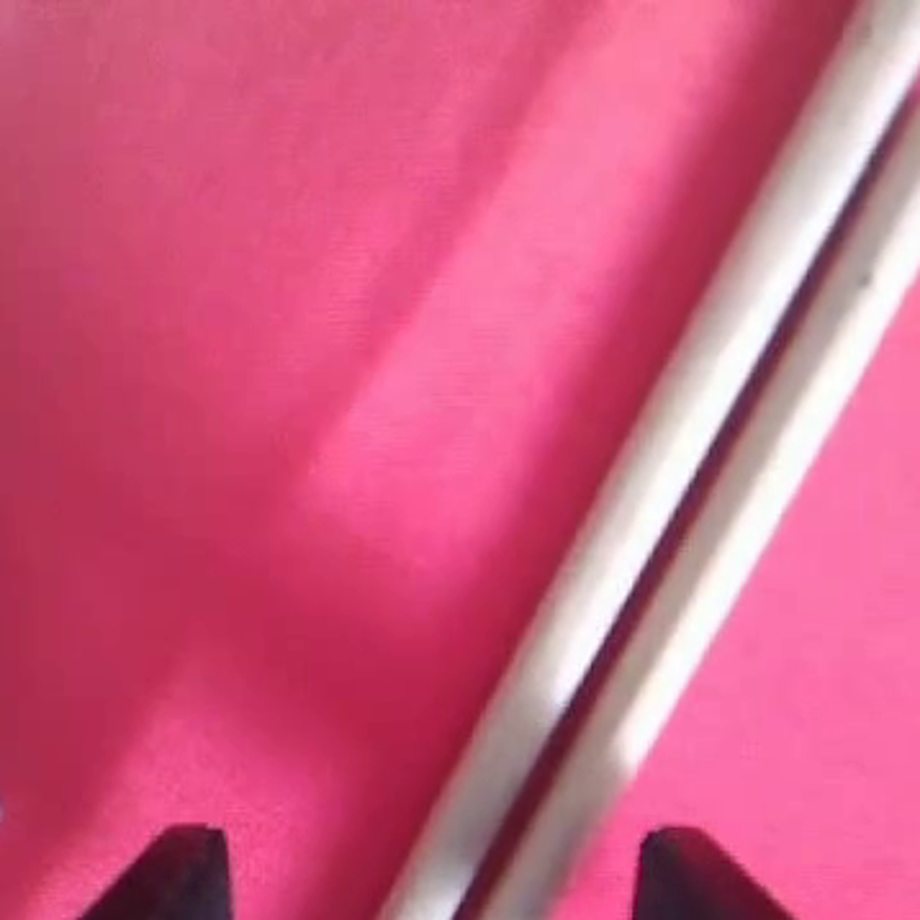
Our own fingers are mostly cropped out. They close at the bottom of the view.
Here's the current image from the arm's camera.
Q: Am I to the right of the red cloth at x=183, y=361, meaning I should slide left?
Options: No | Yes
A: Yes
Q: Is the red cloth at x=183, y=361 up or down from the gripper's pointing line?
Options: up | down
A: up
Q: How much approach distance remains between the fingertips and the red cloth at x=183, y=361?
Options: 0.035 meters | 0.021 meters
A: 0.021 meters
